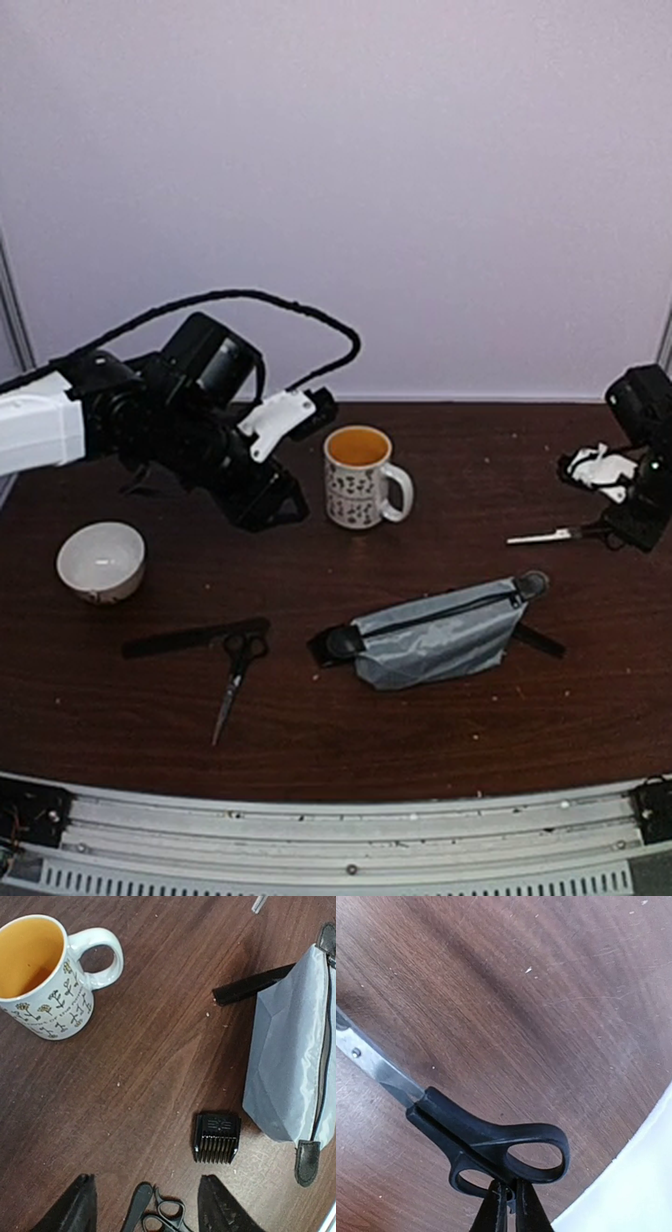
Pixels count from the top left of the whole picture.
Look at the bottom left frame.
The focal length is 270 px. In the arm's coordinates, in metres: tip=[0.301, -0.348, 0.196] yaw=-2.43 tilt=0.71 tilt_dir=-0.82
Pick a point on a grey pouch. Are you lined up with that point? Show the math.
Grey pouch: at (289, 1046)
Spot straight below the gripper: (152, 1148)
Gap right in the picture ≈ 0.118 m
Gap up in the picture ≈ 0.087 m
Picture right, in the arm's axes = (cos(yaw), sin(yaw)) = (cos(-2.43), sin(-2.43)) = (-0.757, -0.653)
Picture up, in the arm's axes = (-sin(yaw), cos(yaw)) = (0.653, -0.757)
Move = gap right × picture right + gap up × picture up = 0.118 × (-0.757, -0.653) + 0.087 × (0.653, -0.757) = (-0.033, -0.143) m
Target = tip + move = (0.301, -0.348) + (-0.033, -0.143) = (0.268, -0.491) m
Distance to move = √((-0.033)² + (-0.143)²) = 0.147 m
Lined up (within 0.02 m)? 0.147 ≥ 0.02, so no
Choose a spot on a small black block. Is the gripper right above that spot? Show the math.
Small black block: at (216, 1137)
Spot straight below the gripper: (152, 1148)
Gap right in the picture ≈ 0.067 m
Gap up in the picture ≈ 0.011 m
Picture right, in the arm's axes = (cos(yaw), sin(yaw)) = (cos(-2.43), sin(-2.43)) = (-0.757, -0.653)
Picture up, in the arm's axes = (-sin(yaw), cos(yaw)) = (0.653, -0.757)
Move = gap right × picture right + gap up × picture up = 0.067 × (-0.757, -0.653) + 0.011 × (0.653, -0.757) = (-0.044, -0.052) m
Target = tip + move = (0.301, -0.348) + (-0.044, -0.052) = (0.257, -0.400) m
Distance to move = √((-0.044)² + (-0.052)²) = 0.068 m
Lined up (within 0.02 m)? 0.068 ≥ 0.02, so no
